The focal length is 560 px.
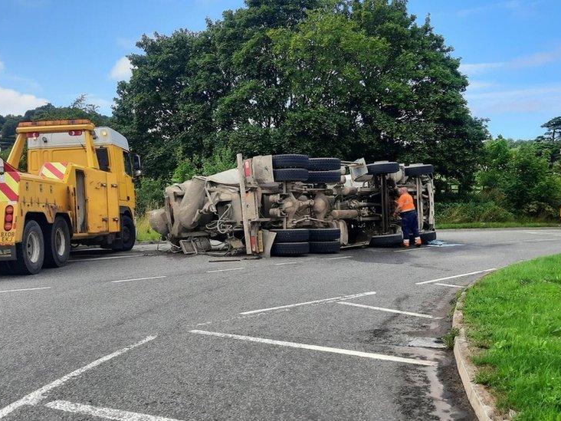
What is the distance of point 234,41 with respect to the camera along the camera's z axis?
98.0 feet

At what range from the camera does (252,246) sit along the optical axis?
1195cm

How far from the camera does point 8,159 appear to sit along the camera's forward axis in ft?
43.0

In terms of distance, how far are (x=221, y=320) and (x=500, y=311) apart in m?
2.98

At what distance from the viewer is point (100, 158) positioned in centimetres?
1376

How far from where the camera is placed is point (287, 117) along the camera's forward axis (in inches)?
1032

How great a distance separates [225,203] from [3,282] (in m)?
4.86

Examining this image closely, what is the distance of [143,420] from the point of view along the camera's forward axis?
3.48m

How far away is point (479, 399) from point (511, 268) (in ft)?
19.6

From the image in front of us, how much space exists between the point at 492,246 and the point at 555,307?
346 inches

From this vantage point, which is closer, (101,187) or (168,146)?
(101,187)

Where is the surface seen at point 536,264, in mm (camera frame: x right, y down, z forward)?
(4309, 915, 9183)

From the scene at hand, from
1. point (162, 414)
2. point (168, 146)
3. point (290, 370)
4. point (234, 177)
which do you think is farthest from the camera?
point (168, 146)

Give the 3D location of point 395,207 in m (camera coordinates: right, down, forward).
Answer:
(2.96, -0.08, 14.15)

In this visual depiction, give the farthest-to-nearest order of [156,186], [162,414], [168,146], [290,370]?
1. [168,146]
2. [156,186]
3. [290,370]
4. [162,414]

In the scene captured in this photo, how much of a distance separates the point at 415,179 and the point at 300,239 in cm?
431

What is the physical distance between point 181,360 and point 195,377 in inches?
18.1

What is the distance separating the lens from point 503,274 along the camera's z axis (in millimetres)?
8313

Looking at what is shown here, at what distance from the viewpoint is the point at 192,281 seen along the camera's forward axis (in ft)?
28.7

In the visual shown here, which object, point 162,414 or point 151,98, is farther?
point 151,98

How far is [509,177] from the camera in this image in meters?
28.1

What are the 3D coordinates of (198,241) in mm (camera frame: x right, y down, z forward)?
(-1915, 739, 13155)

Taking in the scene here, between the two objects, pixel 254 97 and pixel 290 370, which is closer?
pixel 290 370
